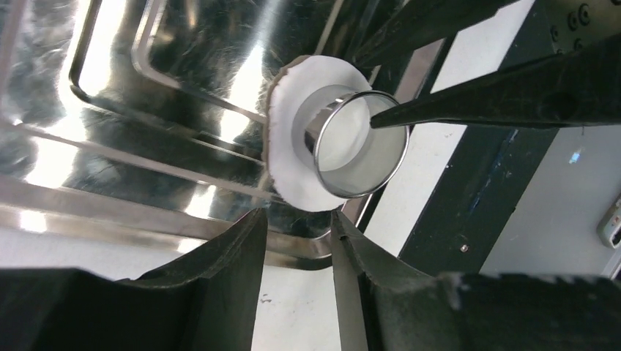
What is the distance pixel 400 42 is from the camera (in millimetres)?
131

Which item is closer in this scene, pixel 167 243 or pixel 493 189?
pixel 167 243

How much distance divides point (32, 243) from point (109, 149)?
6.0 cm

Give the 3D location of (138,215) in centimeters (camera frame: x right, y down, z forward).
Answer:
(-9.4, 2.0, 17.3)

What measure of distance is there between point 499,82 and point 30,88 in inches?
7.25

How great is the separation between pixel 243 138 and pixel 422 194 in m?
0.165

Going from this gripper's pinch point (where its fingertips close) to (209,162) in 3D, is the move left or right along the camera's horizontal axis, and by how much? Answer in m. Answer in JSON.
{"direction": "left", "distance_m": 0.052}

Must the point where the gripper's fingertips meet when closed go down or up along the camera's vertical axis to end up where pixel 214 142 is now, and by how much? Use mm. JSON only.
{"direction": "up", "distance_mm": 38}

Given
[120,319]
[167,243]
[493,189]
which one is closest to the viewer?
[120,319]

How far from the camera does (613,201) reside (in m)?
0.463

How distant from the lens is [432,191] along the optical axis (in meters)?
0.278

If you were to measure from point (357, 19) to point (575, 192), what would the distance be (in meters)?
0.392

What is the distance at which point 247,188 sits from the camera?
0.198 m

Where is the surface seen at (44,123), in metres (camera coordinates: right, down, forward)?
(-0.120, -0.025, 0.142)

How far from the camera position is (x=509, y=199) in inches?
13.12

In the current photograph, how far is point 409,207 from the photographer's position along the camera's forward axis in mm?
270

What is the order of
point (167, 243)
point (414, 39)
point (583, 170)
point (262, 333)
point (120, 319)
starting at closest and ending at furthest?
1. point (120, 319)
2. point (414, 39)
3. point (167, 243)
4. point (262, 333)
5. point (583, 170)

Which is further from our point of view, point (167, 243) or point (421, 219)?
point (421, 219)

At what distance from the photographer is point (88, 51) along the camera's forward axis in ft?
0.463

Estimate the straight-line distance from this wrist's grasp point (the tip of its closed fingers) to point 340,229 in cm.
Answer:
3.9

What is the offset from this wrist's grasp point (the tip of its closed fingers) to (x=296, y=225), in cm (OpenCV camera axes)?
(-0.4, 1.6, 7.4)

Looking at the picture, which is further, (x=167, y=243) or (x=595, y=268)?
(x=595, y=268)

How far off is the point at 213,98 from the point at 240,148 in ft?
0.106

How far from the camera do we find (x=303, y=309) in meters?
0.254

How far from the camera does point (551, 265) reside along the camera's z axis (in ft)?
1.431

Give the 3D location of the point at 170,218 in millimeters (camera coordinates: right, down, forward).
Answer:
(-79, 22, 182)
